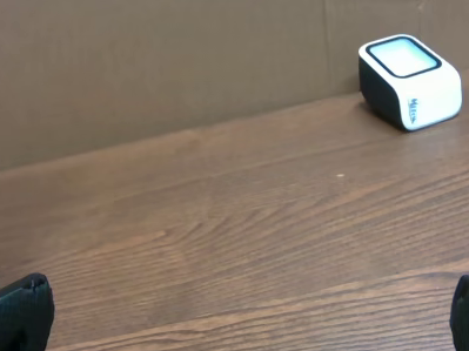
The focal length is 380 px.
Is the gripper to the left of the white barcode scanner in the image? Yes.
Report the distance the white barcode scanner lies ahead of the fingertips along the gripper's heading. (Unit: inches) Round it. 15
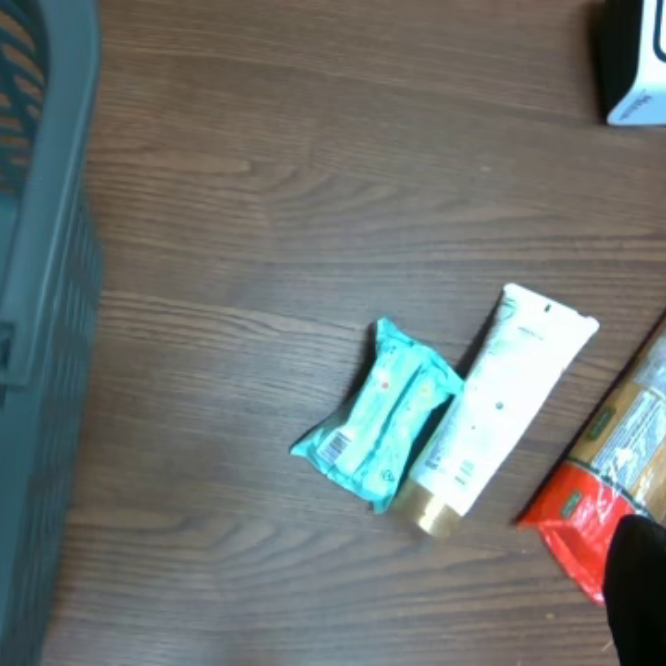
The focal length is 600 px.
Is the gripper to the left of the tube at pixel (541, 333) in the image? Yes.
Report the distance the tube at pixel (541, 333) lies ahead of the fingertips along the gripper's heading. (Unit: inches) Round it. 14
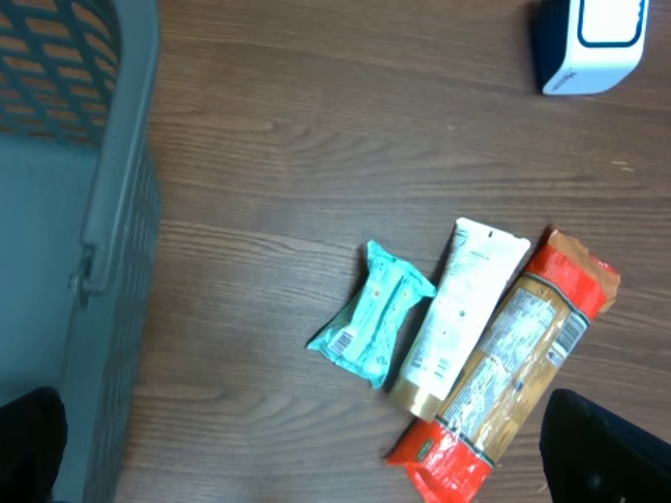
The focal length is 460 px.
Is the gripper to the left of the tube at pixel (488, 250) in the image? Yes.
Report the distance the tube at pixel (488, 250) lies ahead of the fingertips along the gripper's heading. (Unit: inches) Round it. 14
